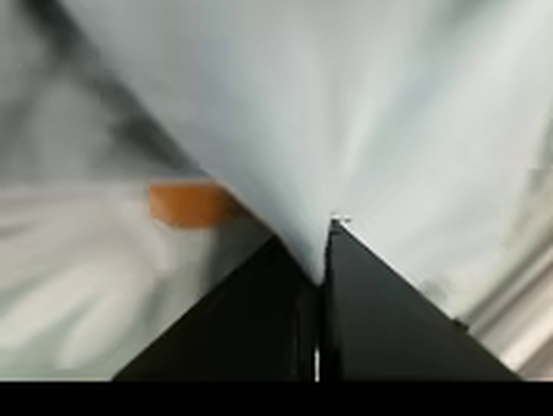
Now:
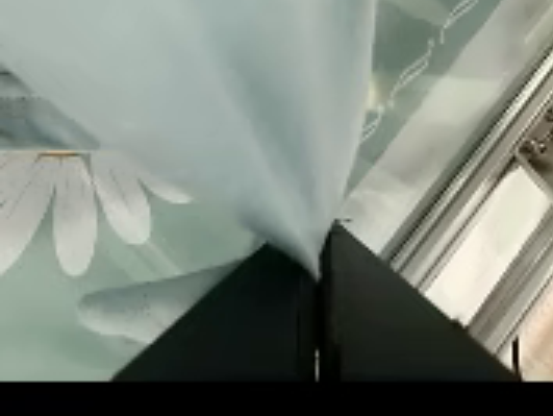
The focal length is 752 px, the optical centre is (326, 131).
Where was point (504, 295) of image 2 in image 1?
out of view
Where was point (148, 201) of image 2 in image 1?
hidden
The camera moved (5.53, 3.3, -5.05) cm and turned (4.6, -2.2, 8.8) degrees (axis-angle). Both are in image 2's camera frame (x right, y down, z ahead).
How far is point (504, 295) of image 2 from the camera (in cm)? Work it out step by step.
Match in image 1: out of view, so can't triangulate
Depth: about 45.0 cm
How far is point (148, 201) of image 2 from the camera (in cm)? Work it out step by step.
Match in image 1: hidden, so can't triangulate
Depth: about 24.5 cm
